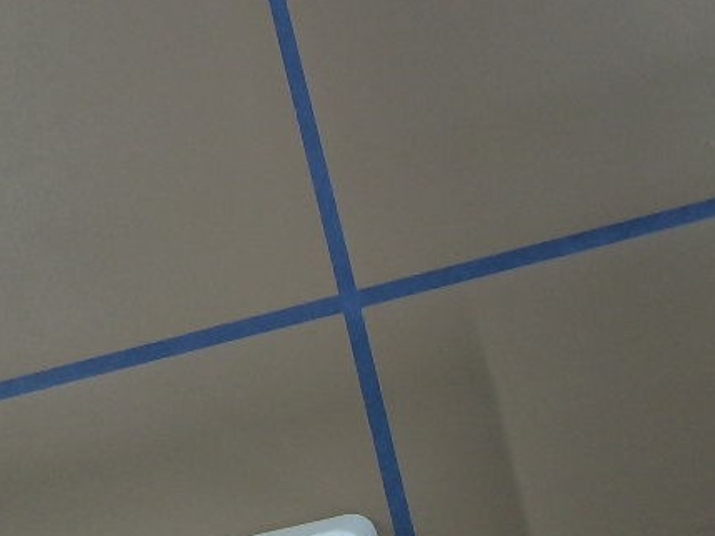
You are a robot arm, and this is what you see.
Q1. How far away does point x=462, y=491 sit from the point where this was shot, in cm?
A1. It's 40.6 cm away.

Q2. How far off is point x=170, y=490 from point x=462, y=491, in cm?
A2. Around 15.4 cm.

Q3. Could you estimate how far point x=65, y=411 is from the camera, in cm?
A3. I'd estimate 42.8 cm.

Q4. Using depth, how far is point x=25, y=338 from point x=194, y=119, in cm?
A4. Roughly 15.4 cm.

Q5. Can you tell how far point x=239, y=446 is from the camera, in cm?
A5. It's 41.6 cm away.

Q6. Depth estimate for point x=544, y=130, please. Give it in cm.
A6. The depth is 42.6 cm.

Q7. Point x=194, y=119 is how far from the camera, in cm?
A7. Looks like 44.1 cm.

